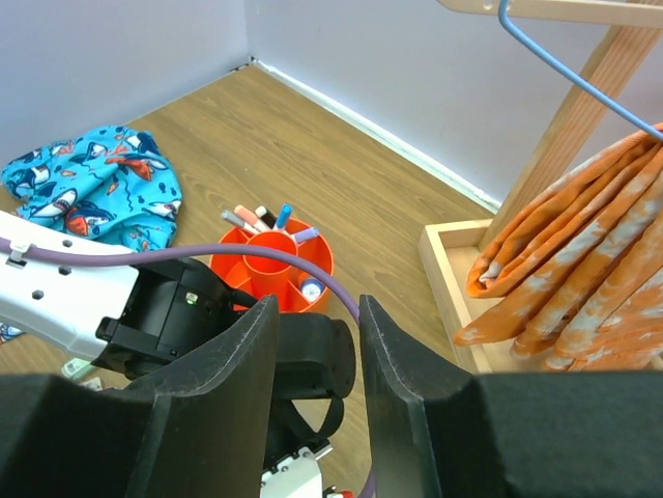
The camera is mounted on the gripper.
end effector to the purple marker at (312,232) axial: 26 cm
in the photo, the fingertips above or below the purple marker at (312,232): below
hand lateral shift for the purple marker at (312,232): left: 2 cm
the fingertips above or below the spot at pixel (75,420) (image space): above
